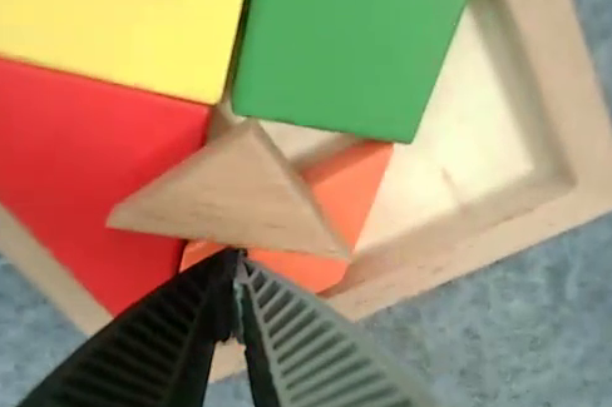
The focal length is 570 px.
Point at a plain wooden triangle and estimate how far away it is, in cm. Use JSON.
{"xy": [236, 194], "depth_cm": 10.4}
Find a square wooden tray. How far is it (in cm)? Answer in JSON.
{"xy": [512, 163], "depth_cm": 11.9}
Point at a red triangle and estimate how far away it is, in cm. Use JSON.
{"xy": [60, 144], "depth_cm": 10.8}
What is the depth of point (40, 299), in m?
0.140
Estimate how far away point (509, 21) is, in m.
0.100
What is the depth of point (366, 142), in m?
0.112
